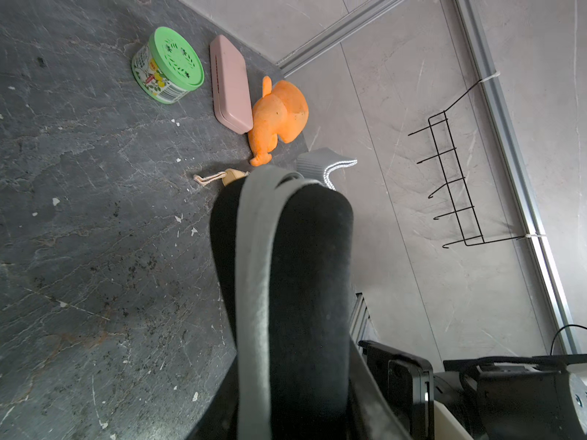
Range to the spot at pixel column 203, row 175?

35.6 cm

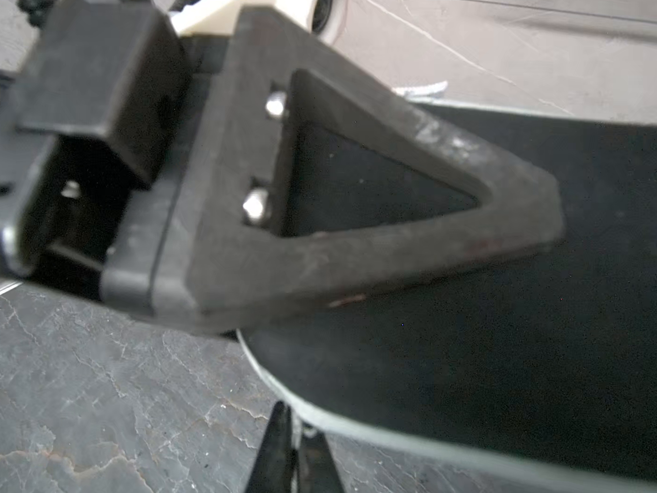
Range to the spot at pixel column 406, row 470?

26.7 cm

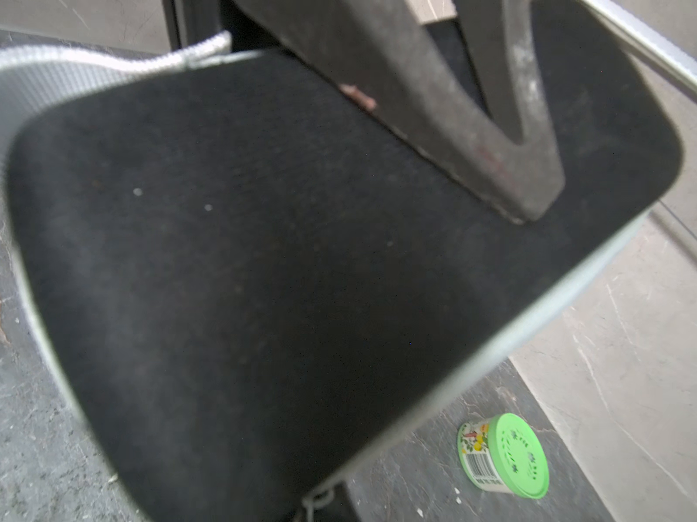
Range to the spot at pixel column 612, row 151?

9.1 cm

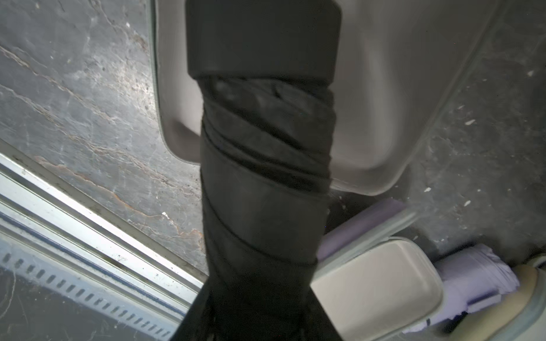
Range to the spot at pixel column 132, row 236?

19.1 cm

